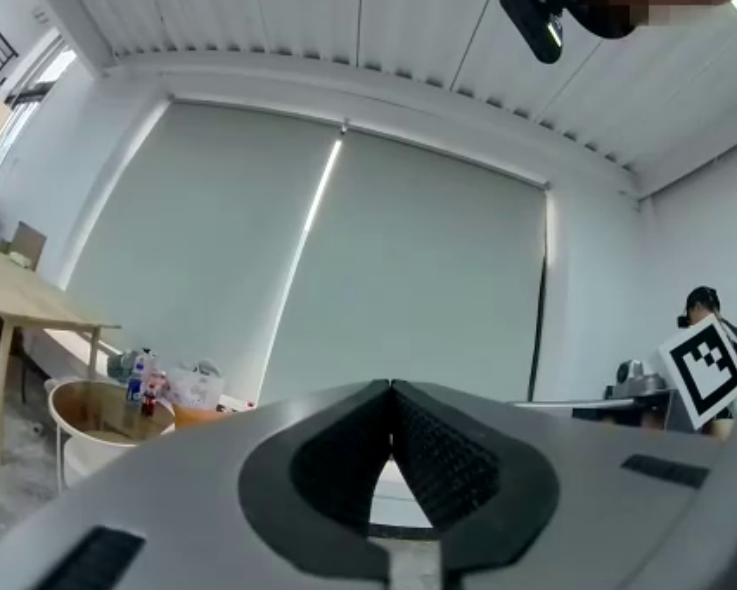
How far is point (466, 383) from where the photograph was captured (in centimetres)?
159.0

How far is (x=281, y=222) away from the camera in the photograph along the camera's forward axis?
1.653 metres

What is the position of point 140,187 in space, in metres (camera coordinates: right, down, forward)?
(-1.823, -0.773, 1.616)

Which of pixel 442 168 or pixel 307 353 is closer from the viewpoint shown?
pixel 307 353

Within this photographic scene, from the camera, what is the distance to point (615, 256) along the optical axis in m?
1.530

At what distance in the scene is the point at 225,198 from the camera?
164.8cm

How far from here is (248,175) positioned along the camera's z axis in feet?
5.483

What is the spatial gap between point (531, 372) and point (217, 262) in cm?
224.3

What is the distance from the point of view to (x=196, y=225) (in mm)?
1618

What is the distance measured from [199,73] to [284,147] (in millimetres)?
1100

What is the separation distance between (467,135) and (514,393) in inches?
73.08

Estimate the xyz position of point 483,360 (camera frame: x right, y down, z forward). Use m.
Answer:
(0.731, 0.439, 1.612)

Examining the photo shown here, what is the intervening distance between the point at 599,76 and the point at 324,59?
6.335 feet

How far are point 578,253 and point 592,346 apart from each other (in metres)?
0.653

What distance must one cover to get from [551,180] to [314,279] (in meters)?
1.985

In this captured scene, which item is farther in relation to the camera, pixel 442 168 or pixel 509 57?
pixel 442 168

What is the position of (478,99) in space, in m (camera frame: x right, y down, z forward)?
(0.807, -1.420, 1.508)

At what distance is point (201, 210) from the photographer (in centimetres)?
163.0

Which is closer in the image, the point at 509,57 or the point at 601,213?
the point at 509,57

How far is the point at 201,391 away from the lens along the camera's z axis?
4.596ft

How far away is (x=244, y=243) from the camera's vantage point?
1.628 meters
